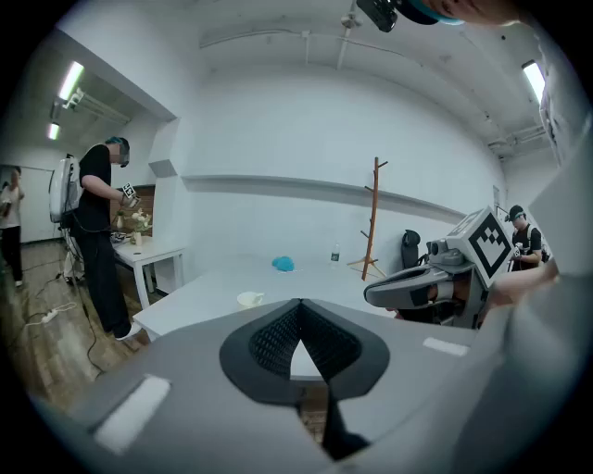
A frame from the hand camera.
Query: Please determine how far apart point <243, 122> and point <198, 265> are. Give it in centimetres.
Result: 160.9 centimetres
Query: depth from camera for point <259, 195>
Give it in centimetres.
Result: Roughly 132.1 centimetres.
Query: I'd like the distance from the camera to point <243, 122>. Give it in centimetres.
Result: Approximately 111.1 centimetres.
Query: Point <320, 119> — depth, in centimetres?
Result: Roughly 110.4 centimetres from the viewpoint.
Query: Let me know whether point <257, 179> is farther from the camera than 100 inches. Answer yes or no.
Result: No.
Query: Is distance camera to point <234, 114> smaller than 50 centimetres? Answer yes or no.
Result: No.
